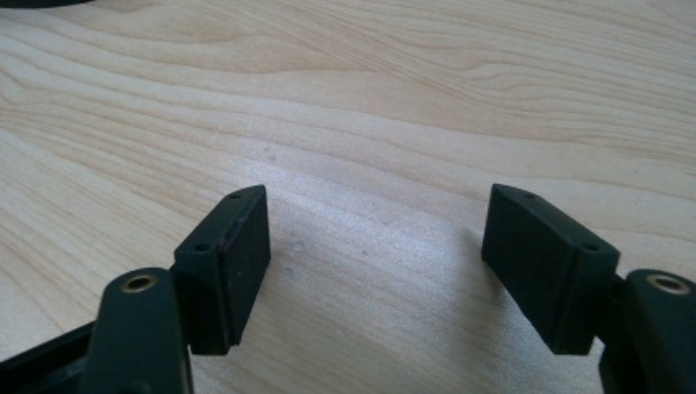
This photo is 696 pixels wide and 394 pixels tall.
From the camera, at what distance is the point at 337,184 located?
0.381ft

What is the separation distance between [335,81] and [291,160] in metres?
0.039

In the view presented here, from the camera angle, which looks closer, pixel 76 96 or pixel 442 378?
pixel 442 378

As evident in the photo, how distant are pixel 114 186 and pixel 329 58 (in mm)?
92

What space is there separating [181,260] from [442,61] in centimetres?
12.4

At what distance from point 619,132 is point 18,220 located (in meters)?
0.203

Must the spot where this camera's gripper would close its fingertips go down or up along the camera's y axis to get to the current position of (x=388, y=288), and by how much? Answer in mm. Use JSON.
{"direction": "down", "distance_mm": 17}

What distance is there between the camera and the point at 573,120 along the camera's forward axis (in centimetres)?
12.7

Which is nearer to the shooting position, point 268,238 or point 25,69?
point 268,238

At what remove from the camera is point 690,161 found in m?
0.118

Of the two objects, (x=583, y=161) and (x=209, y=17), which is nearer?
(x=583, y=161)

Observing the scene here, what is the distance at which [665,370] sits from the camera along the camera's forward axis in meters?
0.046

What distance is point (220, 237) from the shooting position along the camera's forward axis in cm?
6.7

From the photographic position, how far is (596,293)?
6.4 centimetres

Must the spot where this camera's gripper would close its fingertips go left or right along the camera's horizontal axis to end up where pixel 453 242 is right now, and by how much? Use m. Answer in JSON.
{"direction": "right", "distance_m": 0.023}

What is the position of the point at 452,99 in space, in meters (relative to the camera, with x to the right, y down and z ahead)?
(0.039, -0.037, 0.133)

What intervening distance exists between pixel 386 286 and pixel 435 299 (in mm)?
14

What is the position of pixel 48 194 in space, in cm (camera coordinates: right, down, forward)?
(-9.8, -0.1, 11.6)

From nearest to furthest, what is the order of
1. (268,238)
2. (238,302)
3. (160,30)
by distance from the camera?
(238,302) < (268,238) < (160,30)

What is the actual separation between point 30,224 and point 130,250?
36 mm

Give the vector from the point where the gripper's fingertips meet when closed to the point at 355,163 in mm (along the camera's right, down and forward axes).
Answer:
(-6, -20, 8)

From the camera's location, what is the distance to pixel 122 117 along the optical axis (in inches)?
5.17

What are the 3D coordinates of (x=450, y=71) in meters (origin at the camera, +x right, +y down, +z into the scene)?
(0.041, -0.050, 0.140)

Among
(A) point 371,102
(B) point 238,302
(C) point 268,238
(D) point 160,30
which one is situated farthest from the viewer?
(D) point 160,30

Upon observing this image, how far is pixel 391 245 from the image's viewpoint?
0.106 metres

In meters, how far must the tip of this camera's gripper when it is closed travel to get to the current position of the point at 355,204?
0.009

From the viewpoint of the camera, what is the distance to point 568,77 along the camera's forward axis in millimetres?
137
